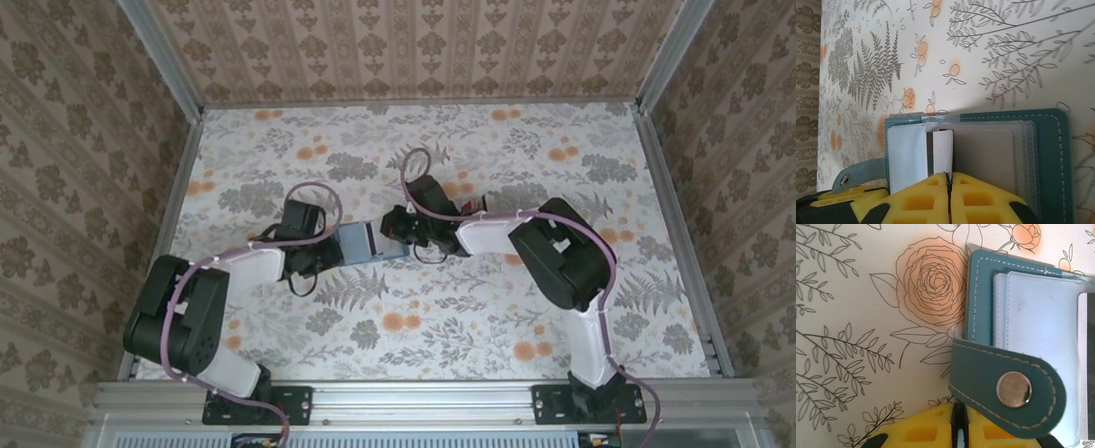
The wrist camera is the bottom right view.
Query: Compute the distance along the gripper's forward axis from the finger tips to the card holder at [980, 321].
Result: ~16 millimeters
